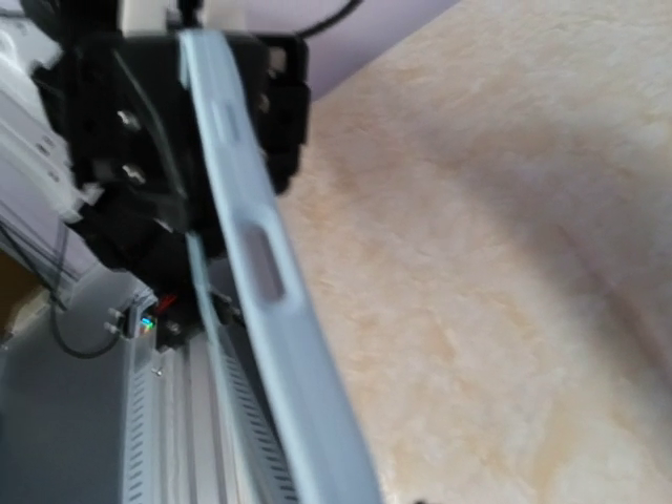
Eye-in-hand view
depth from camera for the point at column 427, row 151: The picture puts the point at column 427, row 151 at a depth of 49.5 cm.
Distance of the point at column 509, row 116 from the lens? By my estimate, the point at column 509, row 116 is 45.8 cm from the camera.
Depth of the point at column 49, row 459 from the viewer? The camera sees the point at column 49, row 459 at a depth of 54.0 cm.
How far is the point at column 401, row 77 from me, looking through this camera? The point at column 401, row 77 sits 61.2 cm from the camera.
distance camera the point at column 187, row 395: Measured from the camera, the point at column 187, row 395 is 47.2 cm away.
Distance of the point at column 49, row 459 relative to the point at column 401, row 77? Measured point to point, the point at column 401, row 77 and the point at column 49, row 459 are 59.9 cm apart.
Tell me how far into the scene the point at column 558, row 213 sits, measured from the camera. The point at column 558, row 213 appears at a camera distance of 36.3 cm.
